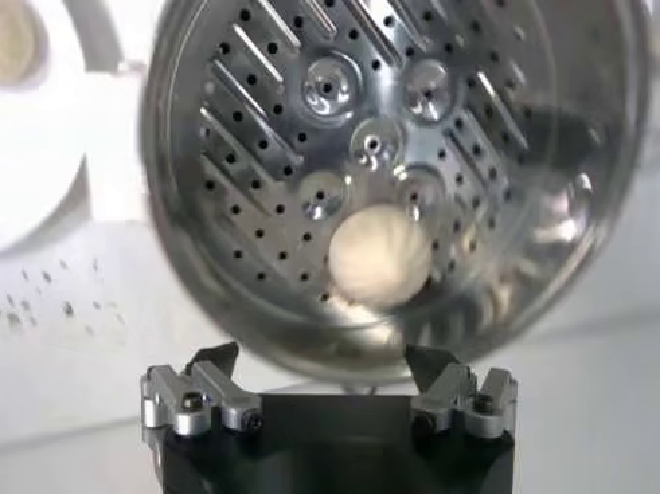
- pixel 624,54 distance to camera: 27.3 centimeters
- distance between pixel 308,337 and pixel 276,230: 8.2 centimeters
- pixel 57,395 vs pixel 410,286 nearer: Pixel 410,286
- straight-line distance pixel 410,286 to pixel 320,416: 17.3 centimeters
